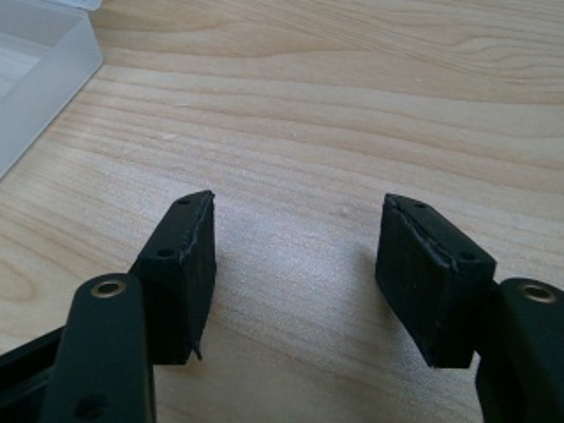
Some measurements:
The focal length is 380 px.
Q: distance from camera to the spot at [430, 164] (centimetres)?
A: 13.0
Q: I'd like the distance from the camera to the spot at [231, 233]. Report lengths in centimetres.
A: 11.4
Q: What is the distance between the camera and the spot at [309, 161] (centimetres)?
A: 12.9
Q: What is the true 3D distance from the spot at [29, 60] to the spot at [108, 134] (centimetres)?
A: 5.4
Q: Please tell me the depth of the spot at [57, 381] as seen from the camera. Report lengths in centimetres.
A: 4.7
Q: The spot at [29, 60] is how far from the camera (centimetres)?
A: 14.6
